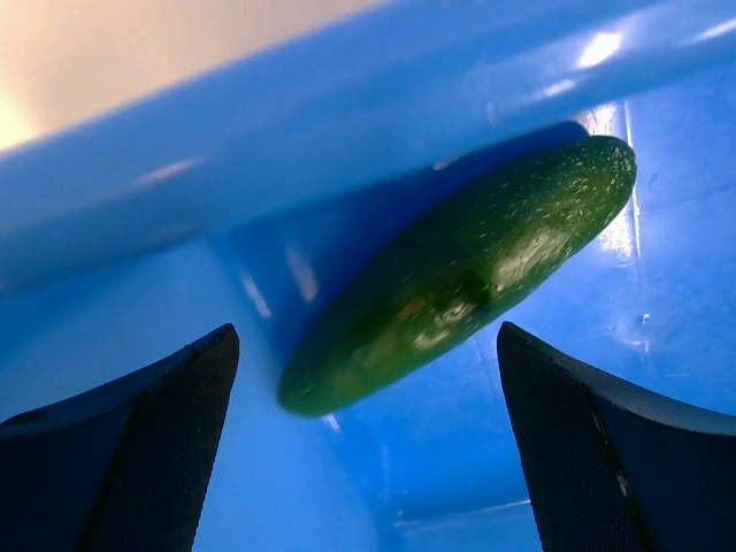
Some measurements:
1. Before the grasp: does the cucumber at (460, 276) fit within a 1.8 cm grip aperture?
nope
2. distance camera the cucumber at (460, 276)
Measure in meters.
~0.147 m
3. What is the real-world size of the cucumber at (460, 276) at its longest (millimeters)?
~160 mm
